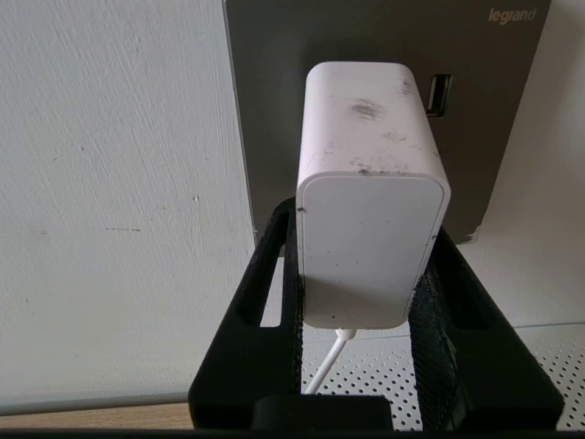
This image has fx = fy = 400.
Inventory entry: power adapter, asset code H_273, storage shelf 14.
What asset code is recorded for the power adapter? The asset code recorded for the power adapter is H_273.
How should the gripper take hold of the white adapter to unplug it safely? Grip it firmly by both sides of its body and pull it straight out from the wall, without tugging on the cable.
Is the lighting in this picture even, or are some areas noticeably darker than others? Uneven, with some darker areas
How far off is the spot at pixel (99, 67) from whoever took this picture? About 0.128 m from the camera.
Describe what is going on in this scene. A black two-fingered gripper is positioned around a scuffed white power adapter in front of a dark grey panel on a pale wall. A white cable hangs from the bottom of the adapter, and a white perforated surface is visible below.
